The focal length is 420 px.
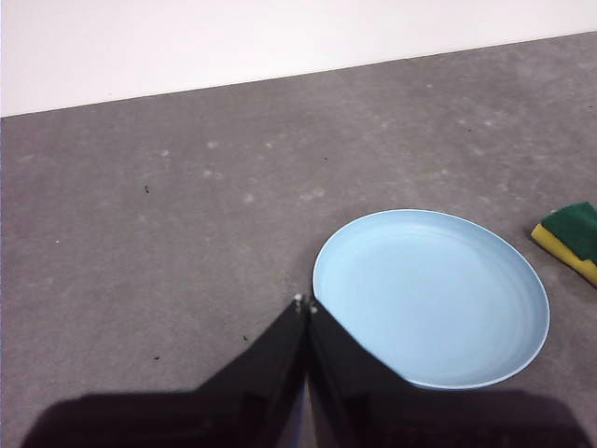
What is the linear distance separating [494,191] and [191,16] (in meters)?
0.528

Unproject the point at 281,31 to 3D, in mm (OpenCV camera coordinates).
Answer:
(-42, -335, 736)

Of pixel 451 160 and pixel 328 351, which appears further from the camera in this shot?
pixel 451 160

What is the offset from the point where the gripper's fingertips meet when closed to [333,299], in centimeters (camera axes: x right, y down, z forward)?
(2.6, 4.2, 25.9)

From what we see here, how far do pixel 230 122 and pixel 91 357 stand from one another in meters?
0.412

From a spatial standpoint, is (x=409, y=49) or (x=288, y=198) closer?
(x=288, y=198)

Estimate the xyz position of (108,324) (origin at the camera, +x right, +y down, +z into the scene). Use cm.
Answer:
(-17.6, 8.9, 37.9)

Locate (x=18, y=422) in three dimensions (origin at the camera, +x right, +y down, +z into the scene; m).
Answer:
(-0.214, 0.147, 0.315)

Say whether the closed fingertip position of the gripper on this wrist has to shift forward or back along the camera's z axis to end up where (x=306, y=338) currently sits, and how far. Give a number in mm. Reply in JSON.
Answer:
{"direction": "back", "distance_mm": 22}

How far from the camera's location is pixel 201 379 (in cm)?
34.0

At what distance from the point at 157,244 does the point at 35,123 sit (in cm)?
37.4

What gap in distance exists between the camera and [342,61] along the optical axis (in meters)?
0.807

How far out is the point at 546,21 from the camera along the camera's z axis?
904mm

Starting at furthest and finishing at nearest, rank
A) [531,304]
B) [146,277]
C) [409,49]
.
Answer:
[409,49] → [146,277] → [531,304]

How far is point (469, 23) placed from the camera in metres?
0.847

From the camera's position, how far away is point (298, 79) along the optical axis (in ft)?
2.551

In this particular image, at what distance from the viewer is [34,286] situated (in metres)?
0.413

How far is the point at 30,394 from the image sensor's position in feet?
1.085

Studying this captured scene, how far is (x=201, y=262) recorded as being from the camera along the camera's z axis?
1.430 feet

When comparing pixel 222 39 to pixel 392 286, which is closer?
pixel 392 286

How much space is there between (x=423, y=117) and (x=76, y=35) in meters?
0.543

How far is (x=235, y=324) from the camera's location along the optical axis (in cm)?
37.9

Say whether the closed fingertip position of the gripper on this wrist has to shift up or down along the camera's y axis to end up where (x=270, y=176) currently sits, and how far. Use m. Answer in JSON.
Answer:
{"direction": "up", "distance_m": 0.089}

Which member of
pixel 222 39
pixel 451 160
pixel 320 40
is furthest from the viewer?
pixel 320 40

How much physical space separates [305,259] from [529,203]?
0.917 ft

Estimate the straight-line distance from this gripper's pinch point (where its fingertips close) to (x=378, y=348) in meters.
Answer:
0.243

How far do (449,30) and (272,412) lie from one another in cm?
91.8
